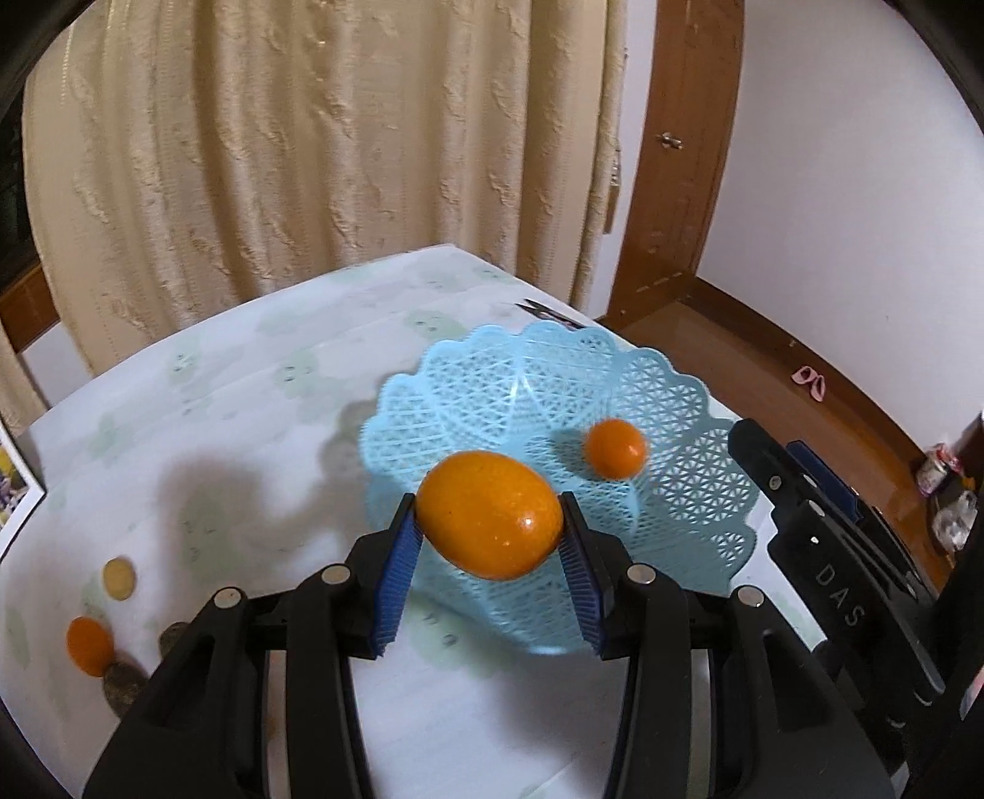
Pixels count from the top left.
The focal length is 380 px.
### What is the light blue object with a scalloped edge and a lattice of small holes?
A plastic basket

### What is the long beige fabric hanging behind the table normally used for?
It is a curtain, used to cover a window or opening for privacy and to block light.

### Distance of the orange at (491,514) from the lens (centimeters)? Reply in plain English.
10.3cm from the camera.

### Is the breadth of the orange at (491,514) smaller than 8cm? Answer yes or no.
yes

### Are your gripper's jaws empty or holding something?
Holding an orange fruit

